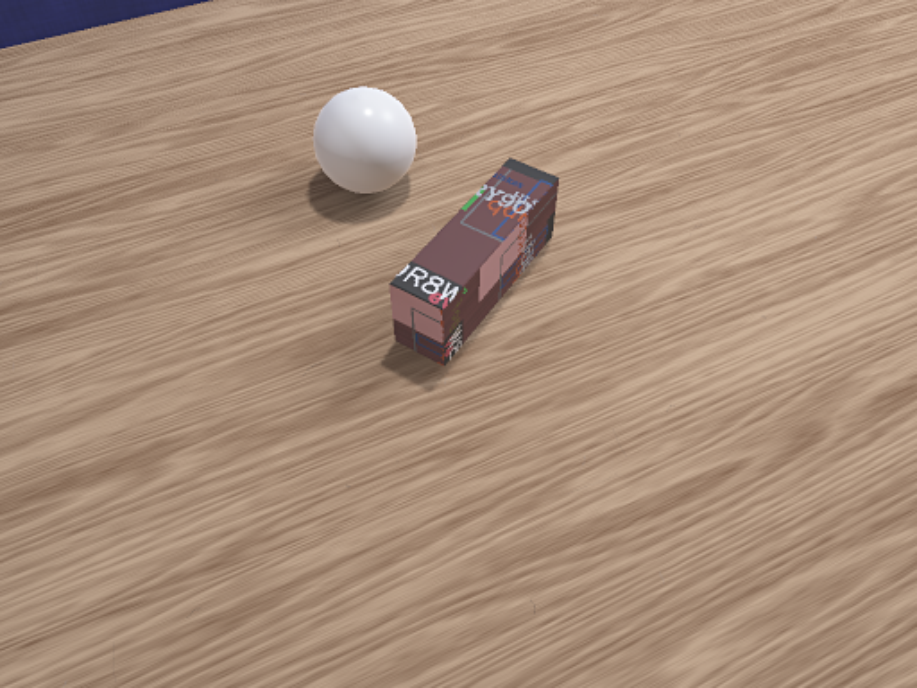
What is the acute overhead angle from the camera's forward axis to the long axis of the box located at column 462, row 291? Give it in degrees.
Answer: 34°
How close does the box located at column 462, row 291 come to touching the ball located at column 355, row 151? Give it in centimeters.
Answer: 6.4 cm
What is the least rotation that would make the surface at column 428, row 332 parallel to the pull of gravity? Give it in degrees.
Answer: 0°
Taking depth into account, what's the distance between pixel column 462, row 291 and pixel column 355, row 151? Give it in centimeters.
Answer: 13.1 cm
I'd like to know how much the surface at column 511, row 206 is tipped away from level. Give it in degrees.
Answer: 0°
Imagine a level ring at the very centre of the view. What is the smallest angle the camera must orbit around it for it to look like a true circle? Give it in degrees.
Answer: 38°
